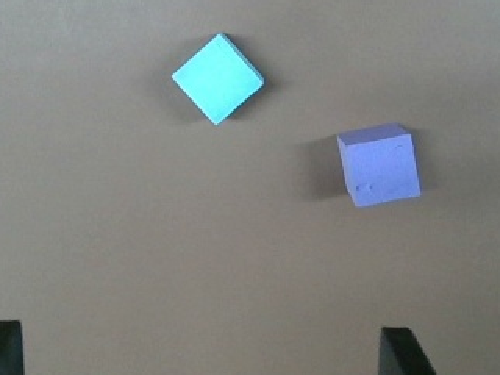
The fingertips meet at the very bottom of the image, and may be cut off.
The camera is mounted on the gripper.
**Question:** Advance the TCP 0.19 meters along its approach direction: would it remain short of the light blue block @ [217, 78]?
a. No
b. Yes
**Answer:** b.

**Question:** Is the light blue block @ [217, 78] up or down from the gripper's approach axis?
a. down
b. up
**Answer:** b.

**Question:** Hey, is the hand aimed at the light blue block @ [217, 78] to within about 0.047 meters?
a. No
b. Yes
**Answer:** a.

